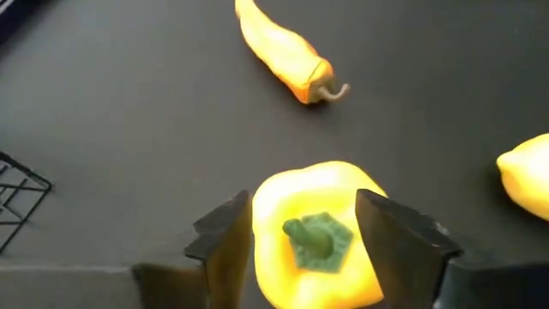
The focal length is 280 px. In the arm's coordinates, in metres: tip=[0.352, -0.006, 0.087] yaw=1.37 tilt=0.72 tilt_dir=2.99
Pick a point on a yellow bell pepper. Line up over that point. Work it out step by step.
Yellow bell pepper: pixel (313, 236)
Where the gripper would land: (300, 214)
Offset right in the picture ≈ 0.005 m
Offset up in the picture ≈ -0.010 m
Picture right, in the arm's axes = (cos(yaw), sin(yaw)) = (cos(1.37), sin(1.37)) = (0.199, 0.980)
Picture up, in the arm's axes = (-sin(yaw), cos(yaw)) = (-0.980, 0.199)
Move = offset right * picture right + offset up * picture up = 0.005 * (0.199, 0.980) + (-0.010) * (-0.980, 0.199) = (0.011, 0.003) m
Goal = tip + move = (0.352, -0.006) + (0.011, 0.003) = (0.363, -0.003) m
Distance to move = sqrt(0.011^2 + 0.003^2) = 0.011 m
Lined up already (within 0.02 m)? 0.011 < 0.02, so yes
